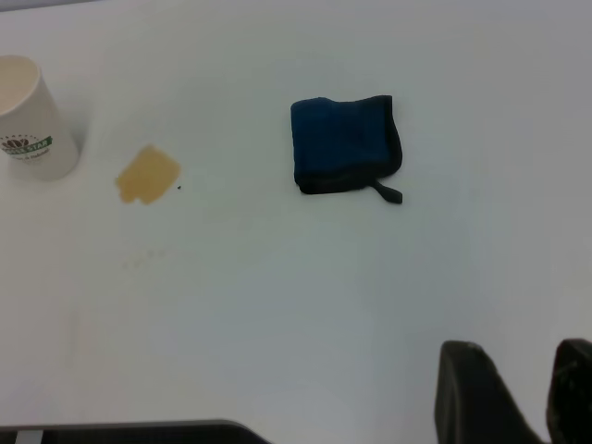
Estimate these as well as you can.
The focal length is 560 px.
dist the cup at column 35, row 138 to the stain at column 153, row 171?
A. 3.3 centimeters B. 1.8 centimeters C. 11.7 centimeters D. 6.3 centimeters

C. 11.7 centimeters

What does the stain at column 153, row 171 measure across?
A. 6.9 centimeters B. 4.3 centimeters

A. 6.9 centimeters

